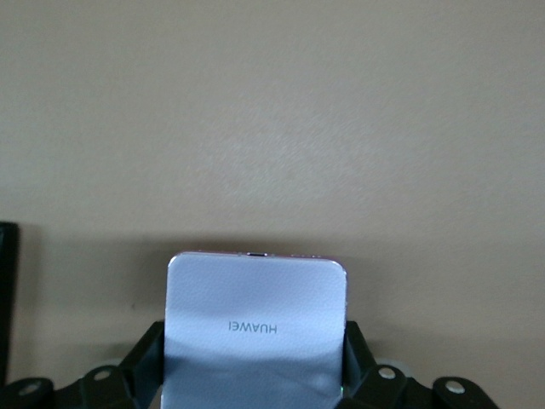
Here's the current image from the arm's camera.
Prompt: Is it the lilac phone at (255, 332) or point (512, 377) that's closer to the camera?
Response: The lilac phone at (255, 332).

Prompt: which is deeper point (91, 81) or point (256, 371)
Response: Point (91, 81).

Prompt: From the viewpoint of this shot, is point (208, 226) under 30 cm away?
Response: Yes.

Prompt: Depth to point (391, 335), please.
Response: 15.6 cm.

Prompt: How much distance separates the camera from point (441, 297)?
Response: 15.7 cm.

